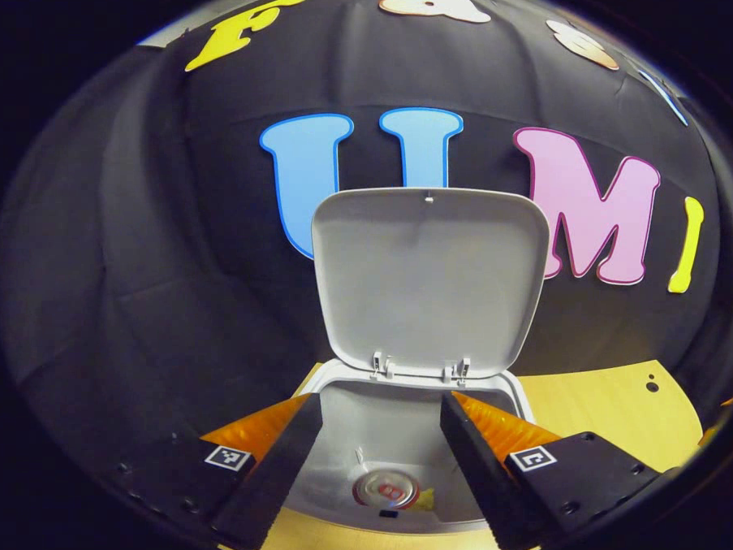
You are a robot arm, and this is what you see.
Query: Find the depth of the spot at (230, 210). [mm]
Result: 463 millimeters
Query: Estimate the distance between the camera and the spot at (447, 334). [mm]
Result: 235 millimeters
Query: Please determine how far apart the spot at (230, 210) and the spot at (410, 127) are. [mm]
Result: 379 millimeters
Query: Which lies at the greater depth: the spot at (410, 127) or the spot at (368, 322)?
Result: the spot at (410, 127)
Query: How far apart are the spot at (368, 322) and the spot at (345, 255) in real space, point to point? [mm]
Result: 79 millimeters
